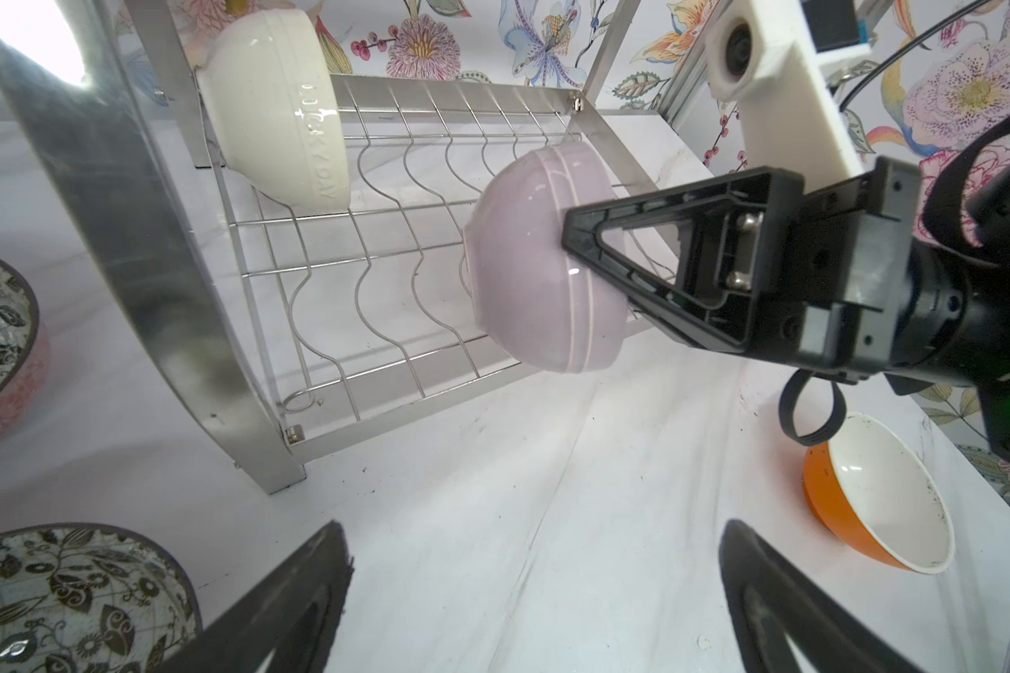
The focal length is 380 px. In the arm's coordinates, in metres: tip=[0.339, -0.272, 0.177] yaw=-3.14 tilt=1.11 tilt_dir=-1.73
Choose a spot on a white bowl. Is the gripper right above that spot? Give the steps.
White bowl: at (265, 78)
Spot straight below the gripper: (441, 588)
Gap right in the picture ≈ -0.141 m
Gap up in the picture ≈ 0.211 m
Picture right, in the arm's axes = (cos(yaw), sin(yaw)) = (cos(-3.14), sin(-3.14)) = (-1.000, -0.002)
Picture up, in the arm's axes = (-sin(yaw), cos(yaw)) = (0.002, -1.000)
Move = gap right · picture right + gap up · picture up = -0.141 · (-1.000, -0.002) + 0.211 · (0.002, -1.000) = (0.141, -0.211) m
New position = tip + move = (0.339, -0.272) + (0.141, -0.211) = (0.480, -0.483) m
Length of the move = √(0.141² + (-0.211)²) = 0.254 m
Lined up (within 0.02 m)? 0.254 ≥ 0.02, so no
